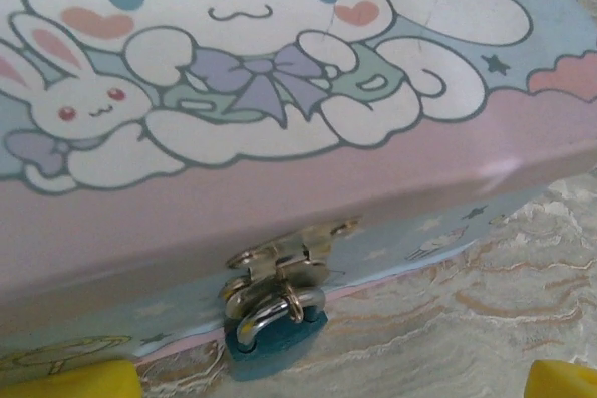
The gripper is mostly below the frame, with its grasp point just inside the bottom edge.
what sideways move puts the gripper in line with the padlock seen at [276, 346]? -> Left: 13 millimeters
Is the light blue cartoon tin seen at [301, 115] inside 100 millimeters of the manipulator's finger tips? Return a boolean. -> True
